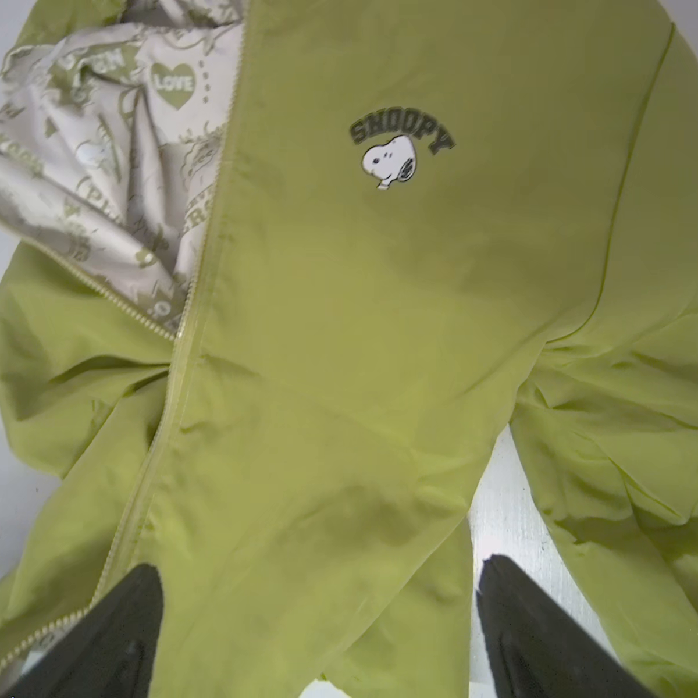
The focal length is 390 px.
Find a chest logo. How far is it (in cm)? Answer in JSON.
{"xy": [398, 155], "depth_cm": 21.8}
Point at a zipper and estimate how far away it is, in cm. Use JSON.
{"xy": [159, 435], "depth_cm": 23.3}
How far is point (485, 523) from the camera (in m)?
0.255
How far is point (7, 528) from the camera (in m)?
0.414
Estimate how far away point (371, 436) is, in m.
0.234
